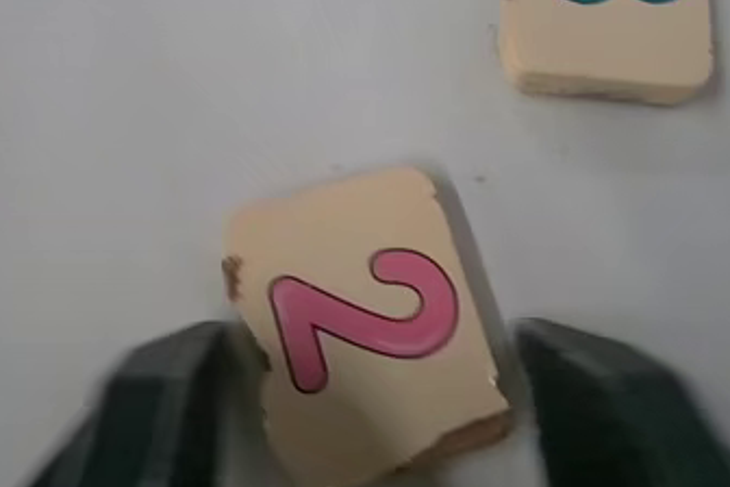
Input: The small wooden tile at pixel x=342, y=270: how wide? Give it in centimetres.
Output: About 2.5 cm, judging by the image.
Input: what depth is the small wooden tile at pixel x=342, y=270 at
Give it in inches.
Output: Somewhere near 4.0 in.
